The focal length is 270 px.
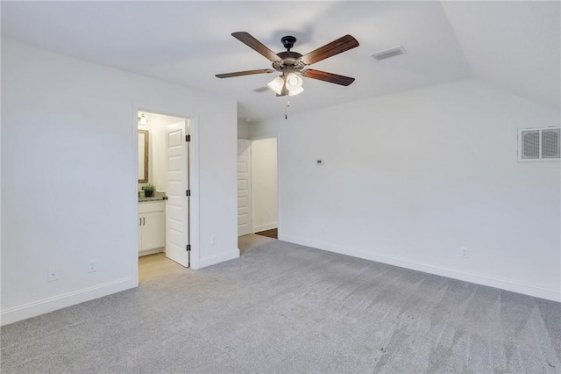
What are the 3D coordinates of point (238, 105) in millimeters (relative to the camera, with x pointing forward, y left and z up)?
(4520, 706, 1374)

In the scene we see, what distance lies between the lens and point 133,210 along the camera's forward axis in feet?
10.3

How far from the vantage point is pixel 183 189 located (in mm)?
3857

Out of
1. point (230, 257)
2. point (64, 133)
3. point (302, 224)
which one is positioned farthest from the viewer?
point (302, 224)

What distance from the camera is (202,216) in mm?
3838

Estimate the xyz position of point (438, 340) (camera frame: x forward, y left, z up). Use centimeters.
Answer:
(213, -126, -122)

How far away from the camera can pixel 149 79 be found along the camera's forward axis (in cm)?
324

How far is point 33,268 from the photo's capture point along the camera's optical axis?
251 centimetres

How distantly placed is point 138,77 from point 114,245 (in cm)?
196

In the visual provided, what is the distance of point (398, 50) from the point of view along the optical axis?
8.25 feet

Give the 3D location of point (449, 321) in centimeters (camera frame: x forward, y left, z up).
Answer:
(239, -152, -121)

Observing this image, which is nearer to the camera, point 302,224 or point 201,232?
point 201,232

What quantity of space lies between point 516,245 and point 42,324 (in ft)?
15.9

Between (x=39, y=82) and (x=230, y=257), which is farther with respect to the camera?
(x=230, y=257)

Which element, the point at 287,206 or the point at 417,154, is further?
the point at 287,206

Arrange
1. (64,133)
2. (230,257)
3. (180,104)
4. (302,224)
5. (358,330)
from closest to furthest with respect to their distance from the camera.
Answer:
(358,330), (64,133), (180,104), (230,257), (302,224)

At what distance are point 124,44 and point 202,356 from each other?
272 cm

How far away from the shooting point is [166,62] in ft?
9.28

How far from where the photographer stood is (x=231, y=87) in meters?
3.59

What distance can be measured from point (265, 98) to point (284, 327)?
10.4 ft

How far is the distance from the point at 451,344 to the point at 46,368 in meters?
2.94

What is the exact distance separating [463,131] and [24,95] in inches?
185

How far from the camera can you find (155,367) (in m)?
1.82
